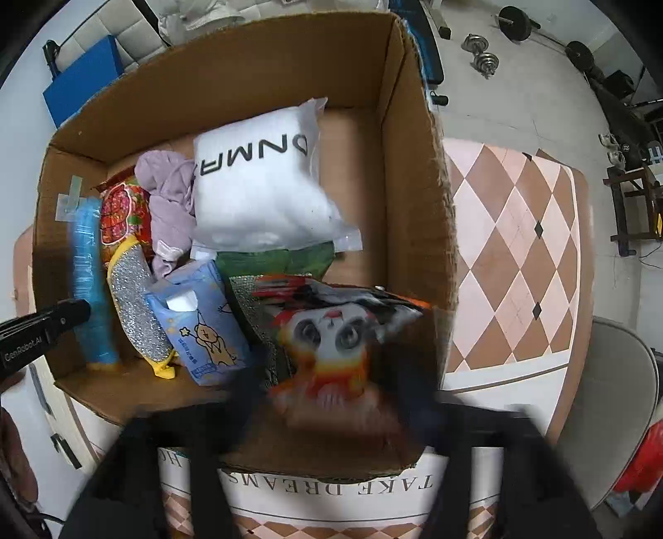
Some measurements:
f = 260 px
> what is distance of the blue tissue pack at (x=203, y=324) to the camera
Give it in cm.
17.3 cm
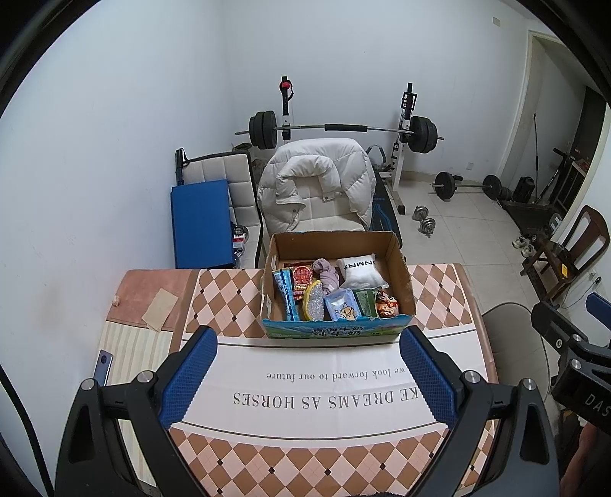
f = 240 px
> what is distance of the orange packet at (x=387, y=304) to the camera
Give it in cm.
54.7 cm
